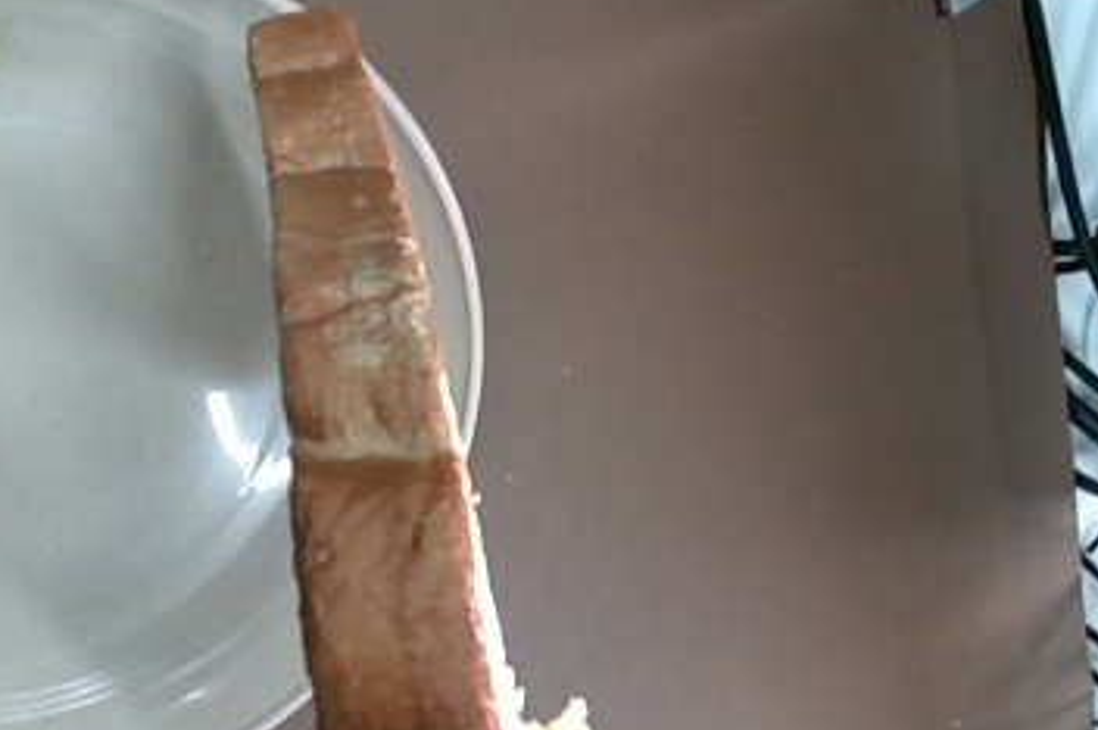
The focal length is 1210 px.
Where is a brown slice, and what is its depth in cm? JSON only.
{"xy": [403, 650], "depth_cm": 11.2}
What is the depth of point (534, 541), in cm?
35.9
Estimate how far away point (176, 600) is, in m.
0.288
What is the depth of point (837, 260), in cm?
38.2
